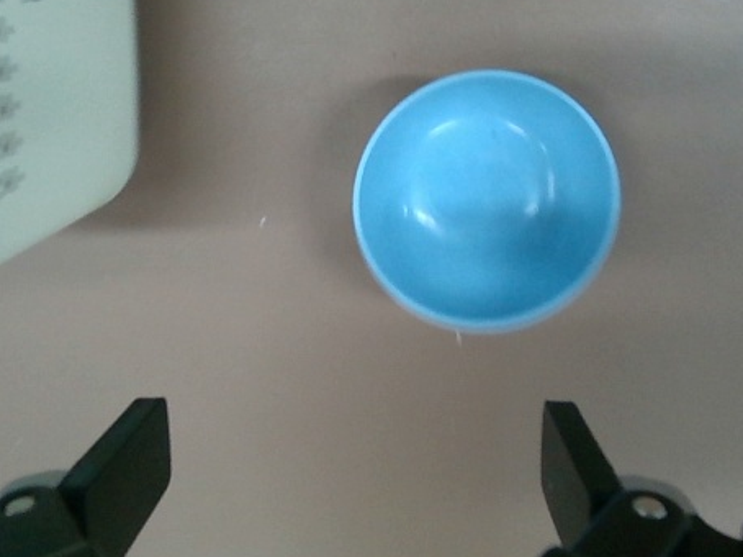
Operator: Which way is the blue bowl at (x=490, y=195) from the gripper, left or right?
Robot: Right.
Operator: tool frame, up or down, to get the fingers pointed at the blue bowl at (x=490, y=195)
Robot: Up.
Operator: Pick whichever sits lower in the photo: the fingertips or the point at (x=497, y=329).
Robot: The fingertips.
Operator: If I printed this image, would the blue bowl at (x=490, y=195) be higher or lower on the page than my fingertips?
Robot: Higher.
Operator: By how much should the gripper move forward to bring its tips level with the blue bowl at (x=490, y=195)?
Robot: 18.9 centimeters.
